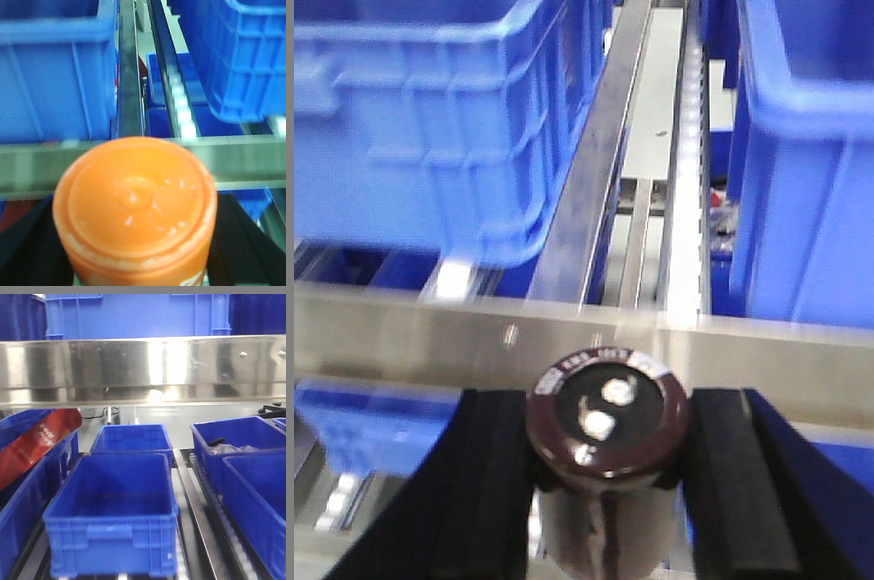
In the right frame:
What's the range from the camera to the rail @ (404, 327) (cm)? 42.7
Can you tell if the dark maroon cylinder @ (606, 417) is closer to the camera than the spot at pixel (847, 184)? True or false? True.
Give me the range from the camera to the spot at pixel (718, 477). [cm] 8.6
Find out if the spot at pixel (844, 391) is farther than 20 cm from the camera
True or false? True.
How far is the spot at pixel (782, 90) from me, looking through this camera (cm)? 27.2
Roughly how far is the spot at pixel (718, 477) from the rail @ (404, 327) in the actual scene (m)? 0.371
